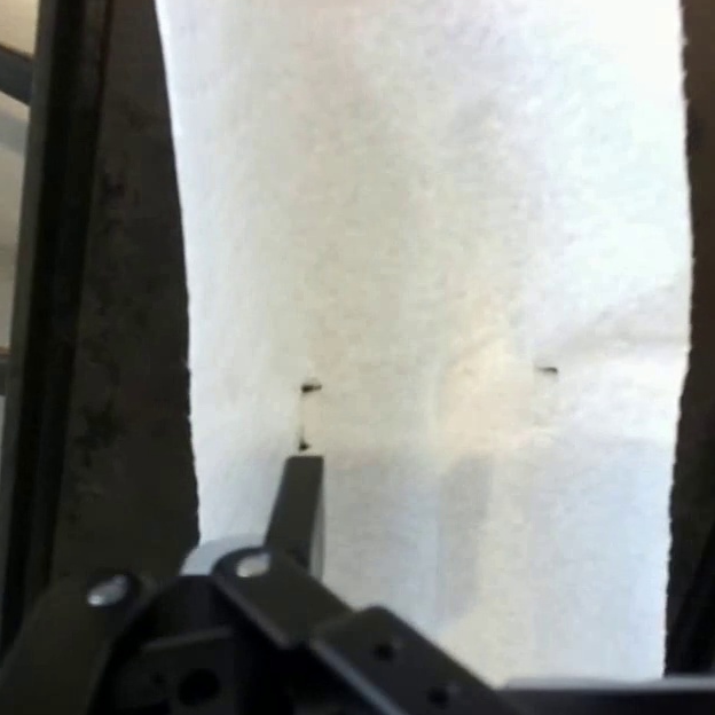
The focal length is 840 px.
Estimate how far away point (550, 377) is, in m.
0.179
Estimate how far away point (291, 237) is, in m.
0.168
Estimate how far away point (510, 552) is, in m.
0.187
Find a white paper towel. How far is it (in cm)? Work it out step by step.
Location: (431, 134)
Edge pixels: (191, 335), (686, 335)
Span in the image = 686 − 191 = 495 px
Physical span ≈ 10.3 cm
Depth = focal length × physical span / span in the image = 840 × 10.3 / 495 = 17.5 cm
